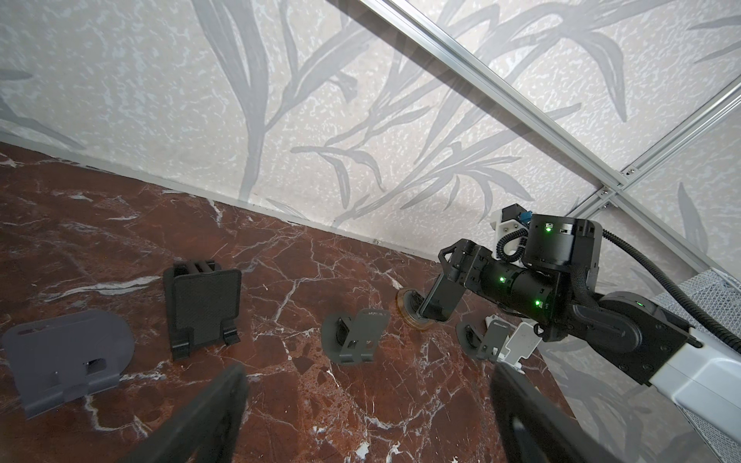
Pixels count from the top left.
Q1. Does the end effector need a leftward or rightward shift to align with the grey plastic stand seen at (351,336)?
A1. Looks like left.

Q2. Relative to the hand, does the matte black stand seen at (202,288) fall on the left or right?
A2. I'd say left.

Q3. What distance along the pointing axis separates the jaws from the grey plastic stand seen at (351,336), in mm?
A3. 209 mm forward.

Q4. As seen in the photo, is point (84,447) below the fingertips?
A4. Yes.

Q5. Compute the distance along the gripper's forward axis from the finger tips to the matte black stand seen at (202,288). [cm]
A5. Something like 17.4 cm.

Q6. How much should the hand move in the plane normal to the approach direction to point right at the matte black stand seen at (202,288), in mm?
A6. In the gripper's frame, pointing the fingers straight at the matte black stand seen at (202,288) calls for a shift of 185 mm left and 97 mm down.

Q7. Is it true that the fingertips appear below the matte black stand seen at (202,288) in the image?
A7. Yes.

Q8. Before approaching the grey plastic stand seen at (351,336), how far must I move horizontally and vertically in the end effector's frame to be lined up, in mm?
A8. It's 22 mm left and 207 mm down in the gripper's frame.

